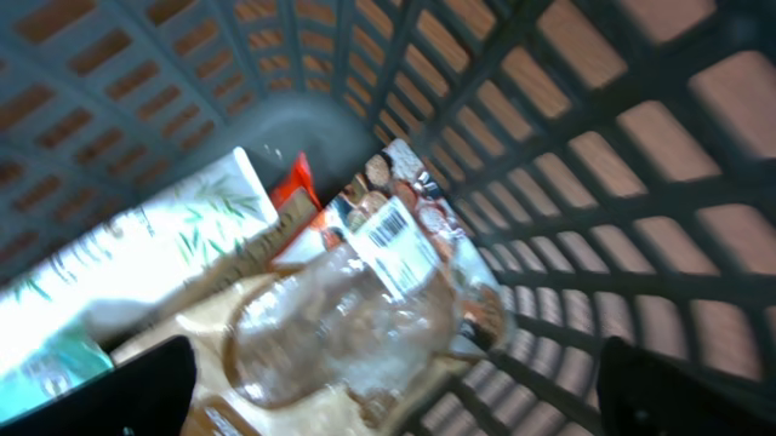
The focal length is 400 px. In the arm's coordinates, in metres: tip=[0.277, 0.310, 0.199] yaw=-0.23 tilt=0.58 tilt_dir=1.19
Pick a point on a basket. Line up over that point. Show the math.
Basket: pixel (580, 109)
Spot straight below the gripper: (365, 303)
Gap right in the picture: about 0.060 m
Gap up in the picture: about 0.069 m
Picture right, in the arm's axes = (cos(yaw), sin(yaw)) = (cos(-0.23), sin(-0.23)) = (0.974, -0.228)
Picture up, in the arm's axes = (-sin(yaw), cos(yaw)) = (0.228, 0.974)
Move = gap right * picture right + gap up * picture up = 0.060 * (0.974, -0.228) + 0.069 * (0.228, 0.974) = (0.074, 0.054) m
Goal = tip + move = (0.277, 0.310) + (0.074, 0.054) = (0.351, 0.364) m
Distance to move = sqrt(0.074^2 + 0.054^2) = 0.092 m
Lined up already (within 0.02 m)? 0.092 >= 0.02, so no
